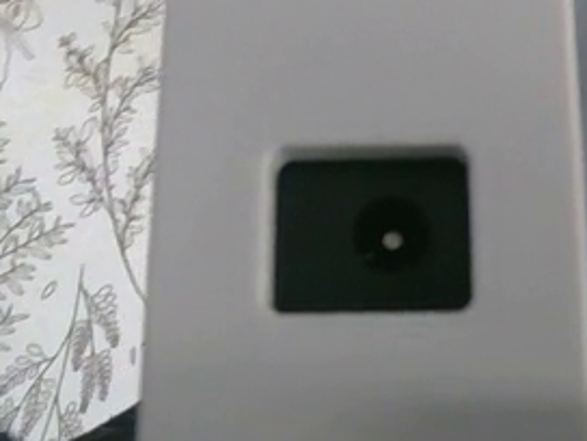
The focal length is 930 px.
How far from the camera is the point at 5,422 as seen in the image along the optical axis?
0.904 ft

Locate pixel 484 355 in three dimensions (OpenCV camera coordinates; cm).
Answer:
(0.9, 0.7, 4.5)

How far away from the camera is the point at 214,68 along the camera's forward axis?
50 millimetres

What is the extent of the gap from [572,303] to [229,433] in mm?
18

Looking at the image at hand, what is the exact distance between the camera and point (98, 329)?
0.290 m

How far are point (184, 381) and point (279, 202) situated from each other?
0.010 meters

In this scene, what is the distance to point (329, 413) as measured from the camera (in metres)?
0.046

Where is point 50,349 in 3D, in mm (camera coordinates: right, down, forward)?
(-68, 37, 281)

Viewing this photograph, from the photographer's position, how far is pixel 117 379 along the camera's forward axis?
0.297 m

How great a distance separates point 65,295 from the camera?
0.282m

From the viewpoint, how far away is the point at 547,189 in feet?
0.152

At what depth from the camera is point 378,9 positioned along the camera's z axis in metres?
0.050

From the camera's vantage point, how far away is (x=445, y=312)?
0.046 metres

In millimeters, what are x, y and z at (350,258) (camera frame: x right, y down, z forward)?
(3, 2, 47)
